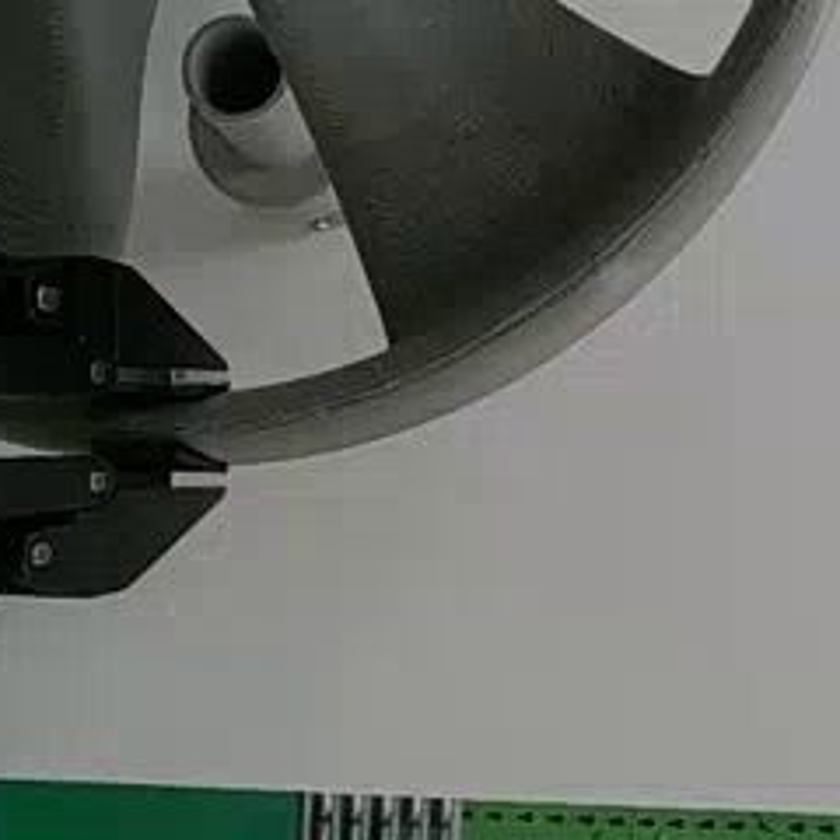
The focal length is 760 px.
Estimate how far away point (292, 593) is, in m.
0.362
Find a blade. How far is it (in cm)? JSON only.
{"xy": [491, 113], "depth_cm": 15.5}
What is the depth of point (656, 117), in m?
0.155
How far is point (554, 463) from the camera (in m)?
0.367
